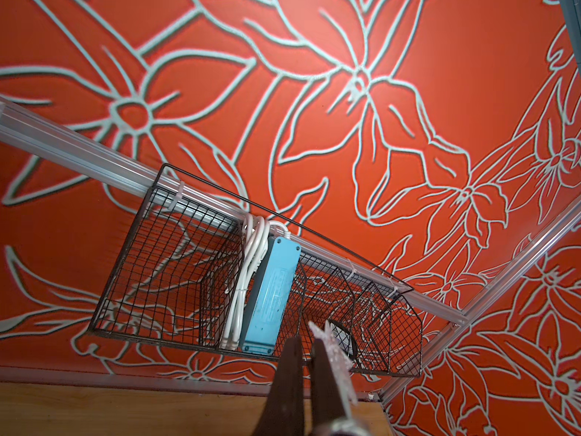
Pixel 543,217 is at a depth of 641 millimetres.
From the camera's viewpoint, the closer of pixel 219,22 and pixel 146,379 is pixel 219,22.
From where the picture was taken, pixel 137,137 is about 327 millimetres away.
The range from the camera to pixel 379,424 is 781 millimetres.
